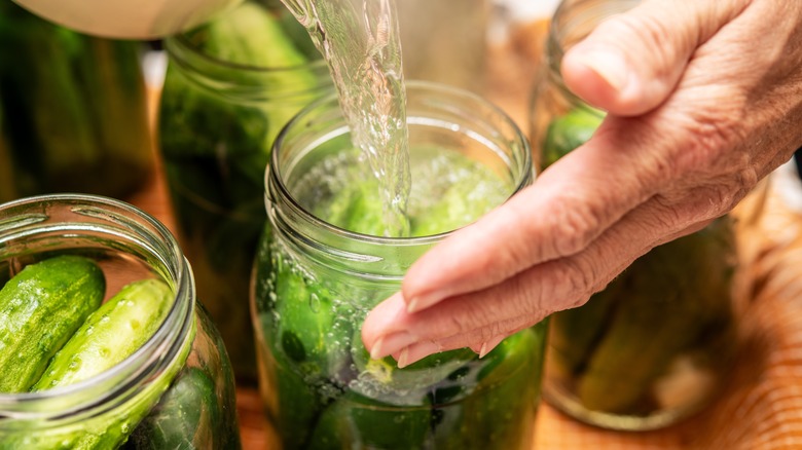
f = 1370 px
The depth of the jar mouth at (333, 130) is 48.7 centimetres.
The length of the jar mouth at (333, 130) is about 8.8 centimetres.
The length of the jar rim at (373, 238) is about 8.3 centimetres.
The green cucumber at (110, 334) has a depth from the camera of 38.6 centimetres.
